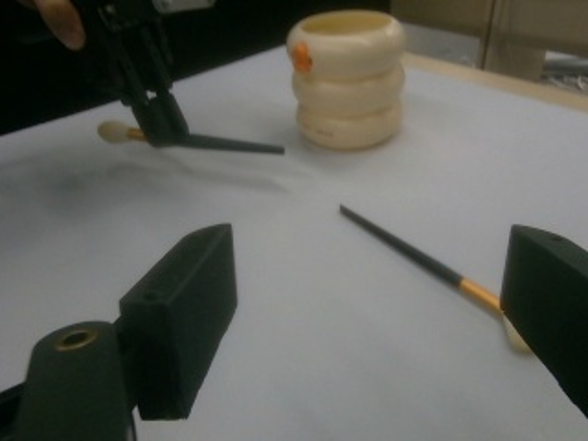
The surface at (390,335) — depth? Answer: 0.212m
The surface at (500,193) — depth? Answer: 0.292m
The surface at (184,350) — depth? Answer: 0.073m
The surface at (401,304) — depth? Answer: 0.227m
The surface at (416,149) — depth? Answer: 0.353m
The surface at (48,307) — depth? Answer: 0.261m
